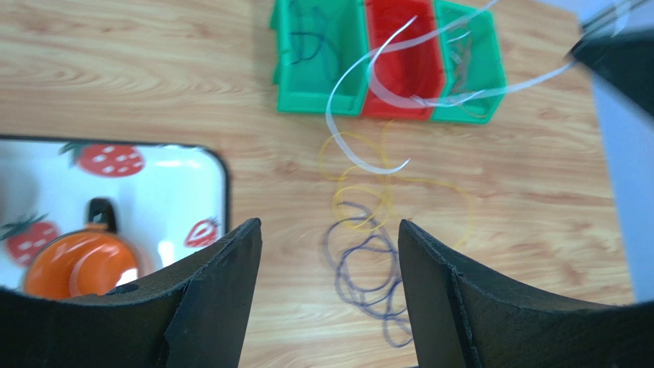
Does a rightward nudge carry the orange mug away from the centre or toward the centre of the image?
Toward the centre
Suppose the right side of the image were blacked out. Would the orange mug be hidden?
No
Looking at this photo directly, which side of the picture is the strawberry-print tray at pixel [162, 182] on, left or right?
Left
